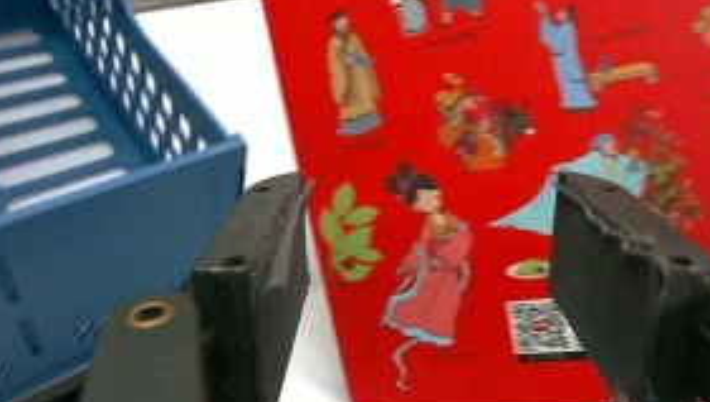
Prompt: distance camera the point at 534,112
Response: 18.5 centimetres

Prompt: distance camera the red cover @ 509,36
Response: 18.3 centimetres

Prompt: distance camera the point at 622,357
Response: 7.8 centimetres

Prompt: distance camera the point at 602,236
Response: 8.3 centimetres

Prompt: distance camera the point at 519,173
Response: 19.2 centimetres

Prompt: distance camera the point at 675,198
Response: 17.7 centimetres

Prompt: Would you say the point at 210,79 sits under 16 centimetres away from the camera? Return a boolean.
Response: False

